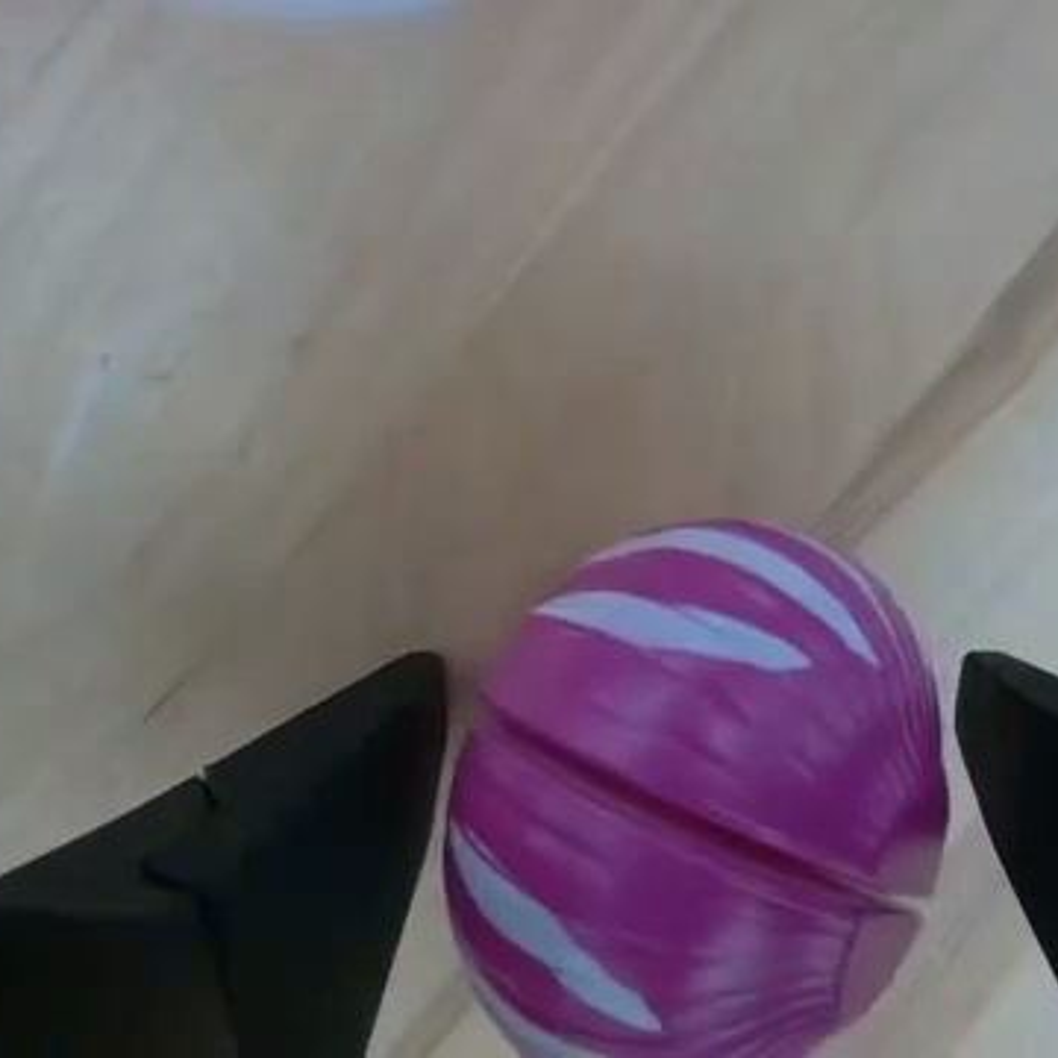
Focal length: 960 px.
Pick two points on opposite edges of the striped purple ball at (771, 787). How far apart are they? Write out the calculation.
Physical span ≈ 4.5 cm
Edges: (454, 787), (944, 787)
Span in pixels = 944 − 454 = 490 px
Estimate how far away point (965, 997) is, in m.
0.14
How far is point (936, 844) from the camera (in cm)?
9.0
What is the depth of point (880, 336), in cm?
11.3
